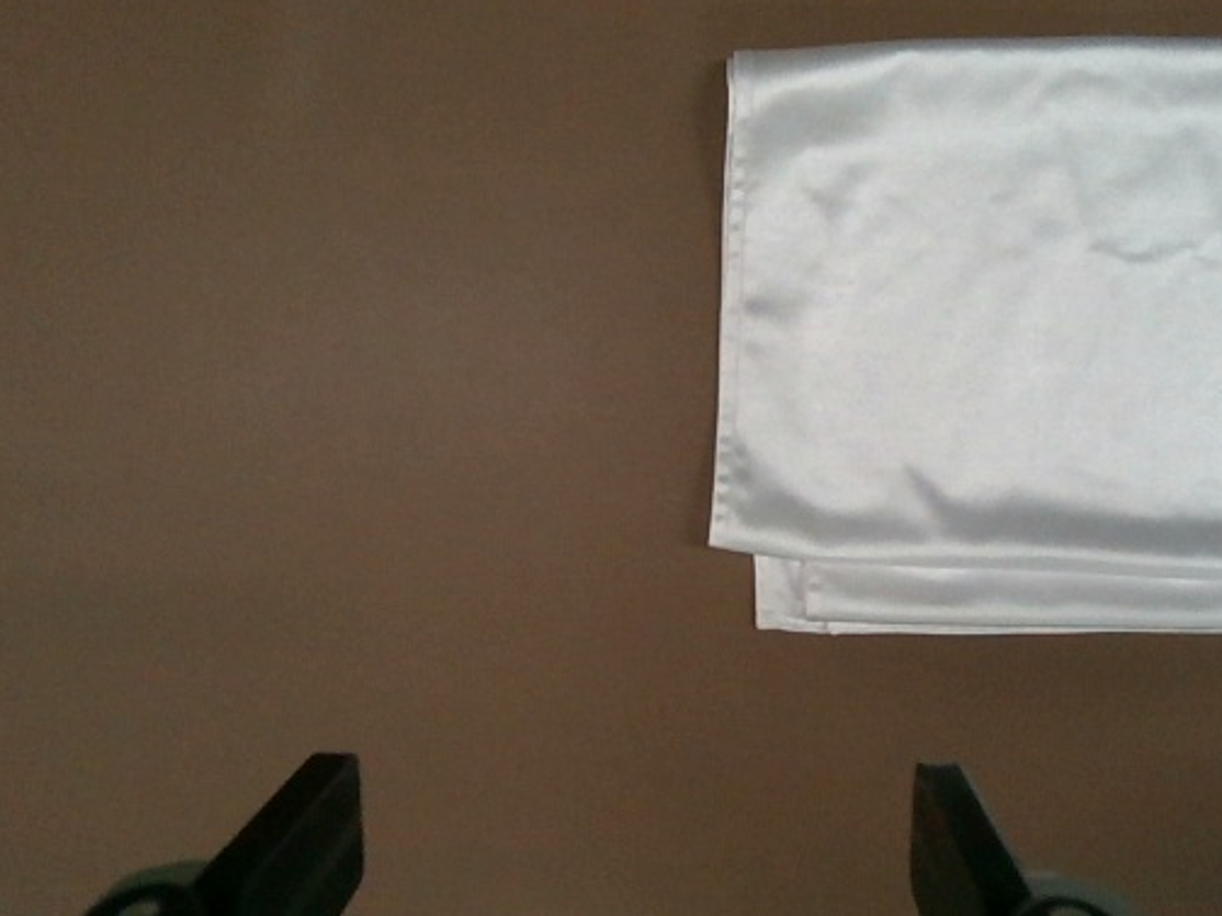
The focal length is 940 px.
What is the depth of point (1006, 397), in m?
0.577
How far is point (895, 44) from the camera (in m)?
0.566
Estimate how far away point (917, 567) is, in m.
0.577
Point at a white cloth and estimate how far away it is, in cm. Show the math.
Pixel: (1096, 317)
Edges: (1089, 40), (1089, 630)
Size in the image = 630 - 40 = 590 px
Physical size ≈ 35.8 cm
Depth = focal length * physical size / size in the image = 940 * 35.8 / 590 = 57.0 cm
